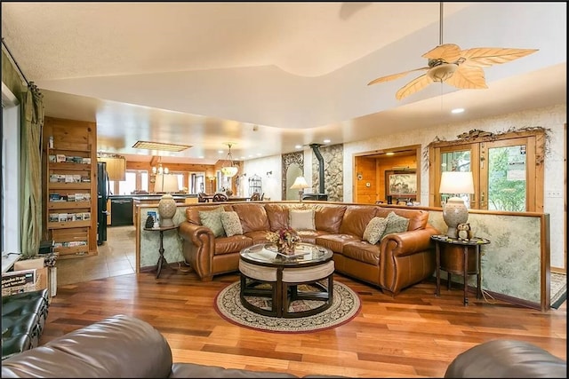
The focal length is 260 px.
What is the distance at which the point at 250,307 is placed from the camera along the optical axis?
2.63 metres

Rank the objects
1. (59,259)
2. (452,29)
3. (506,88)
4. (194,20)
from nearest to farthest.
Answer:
(194,20), (452,29), (506,88), (59,259)

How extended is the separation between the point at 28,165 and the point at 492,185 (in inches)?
249

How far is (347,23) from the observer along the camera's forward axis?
1665 mm

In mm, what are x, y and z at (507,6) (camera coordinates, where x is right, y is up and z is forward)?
(1002, 824, 1186)

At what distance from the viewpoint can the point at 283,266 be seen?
2549mm

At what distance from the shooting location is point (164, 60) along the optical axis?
3174 millimetres

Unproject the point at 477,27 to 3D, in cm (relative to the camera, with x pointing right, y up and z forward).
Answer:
(153, 129, 208)

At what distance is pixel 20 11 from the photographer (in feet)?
5.63

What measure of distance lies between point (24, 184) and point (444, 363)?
13.9ft

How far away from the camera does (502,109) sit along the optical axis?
3822mm

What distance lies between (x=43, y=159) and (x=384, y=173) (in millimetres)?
7825

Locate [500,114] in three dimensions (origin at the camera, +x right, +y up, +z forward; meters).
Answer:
(3.36, 1.16, 4.10)

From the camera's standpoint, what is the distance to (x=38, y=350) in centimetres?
89

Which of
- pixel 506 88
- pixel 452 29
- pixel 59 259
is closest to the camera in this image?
pixel 452 29

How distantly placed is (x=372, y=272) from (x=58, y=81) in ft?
14.2

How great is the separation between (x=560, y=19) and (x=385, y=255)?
97.0 inches

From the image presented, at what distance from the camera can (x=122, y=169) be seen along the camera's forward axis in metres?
9.83

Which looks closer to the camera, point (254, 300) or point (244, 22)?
point (244, 22)

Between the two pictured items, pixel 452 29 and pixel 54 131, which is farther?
pixel 54 131

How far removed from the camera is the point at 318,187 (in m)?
7.34

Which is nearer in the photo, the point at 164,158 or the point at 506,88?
the point at 506,88

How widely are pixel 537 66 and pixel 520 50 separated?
102 cm
